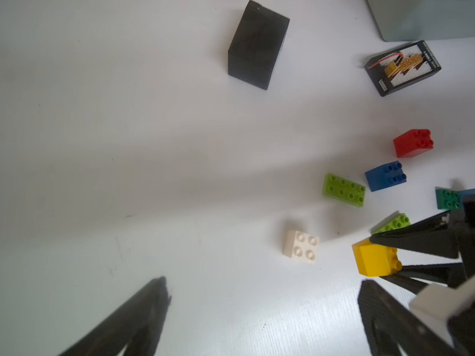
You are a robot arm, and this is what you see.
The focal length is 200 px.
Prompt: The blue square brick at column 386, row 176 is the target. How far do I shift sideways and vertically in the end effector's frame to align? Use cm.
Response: Right 17.7cm; down 4.1cm.

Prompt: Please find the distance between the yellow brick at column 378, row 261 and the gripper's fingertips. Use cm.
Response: About 16.5cm.

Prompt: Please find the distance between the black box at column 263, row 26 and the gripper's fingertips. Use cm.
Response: About 32.8cm.

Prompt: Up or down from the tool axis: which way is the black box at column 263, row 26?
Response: Up.

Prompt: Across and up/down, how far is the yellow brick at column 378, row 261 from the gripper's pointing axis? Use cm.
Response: Right 11.9cm; down 7.8cm.

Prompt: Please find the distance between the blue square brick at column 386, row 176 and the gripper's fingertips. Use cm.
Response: About 26.6cm.

